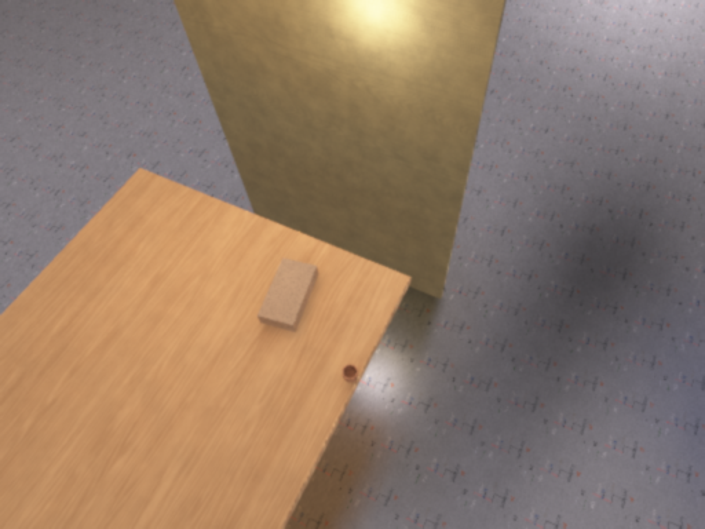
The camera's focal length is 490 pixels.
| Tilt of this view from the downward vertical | 31° |
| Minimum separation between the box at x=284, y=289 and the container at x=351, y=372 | 5.5 inches |
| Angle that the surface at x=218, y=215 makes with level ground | 0° |
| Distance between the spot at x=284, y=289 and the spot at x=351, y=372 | 9.4 inches |
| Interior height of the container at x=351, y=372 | 0.8 inches |
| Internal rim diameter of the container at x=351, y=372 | 1.1 inches |
